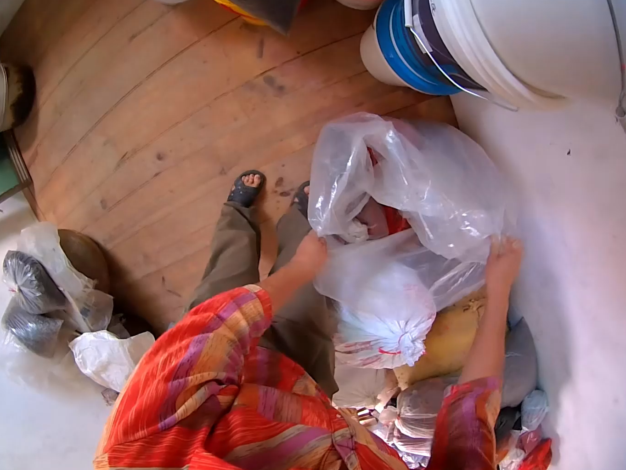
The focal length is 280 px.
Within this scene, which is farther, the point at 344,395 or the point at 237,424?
the point at 344,395

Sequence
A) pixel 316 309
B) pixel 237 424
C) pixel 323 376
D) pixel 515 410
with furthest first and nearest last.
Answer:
pixel 515 410, pixel 316 309, pixel 323 376, pixel 237 424

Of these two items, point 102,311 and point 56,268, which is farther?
point 102,311

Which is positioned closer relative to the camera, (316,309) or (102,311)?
(316,309)

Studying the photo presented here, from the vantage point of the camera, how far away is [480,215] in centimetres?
50.3

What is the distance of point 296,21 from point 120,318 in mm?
1632

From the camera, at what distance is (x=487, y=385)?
33.2 cm

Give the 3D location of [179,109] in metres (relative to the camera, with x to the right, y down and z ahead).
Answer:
(-0.509, -0.480, 0.920)

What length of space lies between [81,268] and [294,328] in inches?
41.21

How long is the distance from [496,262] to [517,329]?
2.758 ft

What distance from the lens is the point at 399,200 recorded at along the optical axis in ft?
2.126

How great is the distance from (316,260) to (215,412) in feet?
1.246

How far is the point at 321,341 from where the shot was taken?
0.567 metres

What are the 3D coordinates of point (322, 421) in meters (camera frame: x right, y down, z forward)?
(0.011, 0.176, 0.225)

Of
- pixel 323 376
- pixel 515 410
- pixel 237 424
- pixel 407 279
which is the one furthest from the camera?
pixel 515 410

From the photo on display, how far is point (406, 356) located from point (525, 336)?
73.2 centimetres

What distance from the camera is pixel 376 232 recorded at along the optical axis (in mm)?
903

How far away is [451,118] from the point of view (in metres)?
0.957

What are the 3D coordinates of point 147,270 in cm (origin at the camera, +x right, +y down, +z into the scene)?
(-84.4, 18.5, 125.7)

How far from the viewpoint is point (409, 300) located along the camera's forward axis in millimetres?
707

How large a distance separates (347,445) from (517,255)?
45.9 cm

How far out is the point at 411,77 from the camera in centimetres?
57.1

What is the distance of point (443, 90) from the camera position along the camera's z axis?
1.774ft
